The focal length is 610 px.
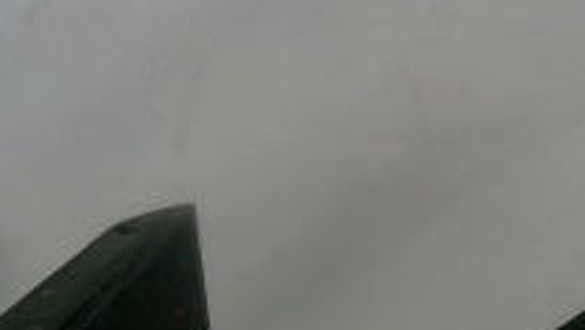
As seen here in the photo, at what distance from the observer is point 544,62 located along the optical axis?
0.177m

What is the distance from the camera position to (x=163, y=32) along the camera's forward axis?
0.605ft

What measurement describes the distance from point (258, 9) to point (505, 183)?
0.299 feet

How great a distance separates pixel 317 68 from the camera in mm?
183

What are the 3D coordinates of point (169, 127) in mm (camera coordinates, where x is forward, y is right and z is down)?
(190, -35, -11)

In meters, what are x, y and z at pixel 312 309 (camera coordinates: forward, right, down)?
(0.197, 0.007, 0.047)

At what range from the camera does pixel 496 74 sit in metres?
0.179

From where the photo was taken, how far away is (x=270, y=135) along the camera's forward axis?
0.616ft

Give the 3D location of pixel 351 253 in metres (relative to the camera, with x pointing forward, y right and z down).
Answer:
(0.193, 0.019, 0.028)

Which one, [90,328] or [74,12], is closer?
[90,328]

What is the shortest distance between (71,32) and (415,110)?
0.330ft

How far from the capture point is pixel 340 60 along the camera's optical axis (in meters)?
0.182

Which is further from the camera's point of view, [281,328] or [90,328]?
[281,328]

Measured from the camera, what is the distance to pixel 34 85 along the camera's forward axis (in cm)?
19.0

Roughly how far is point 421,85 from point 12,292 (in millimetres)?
141

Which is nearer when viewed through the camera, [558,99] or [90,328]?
[90,328]

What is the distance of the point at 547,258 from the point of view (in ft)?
0.617

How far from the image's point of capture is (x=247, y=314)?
19.9cm

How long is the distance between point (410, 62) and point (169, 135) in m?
0.075

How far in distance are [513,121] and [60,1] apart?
135 millimetres

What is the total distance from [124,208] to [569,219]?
0.140m
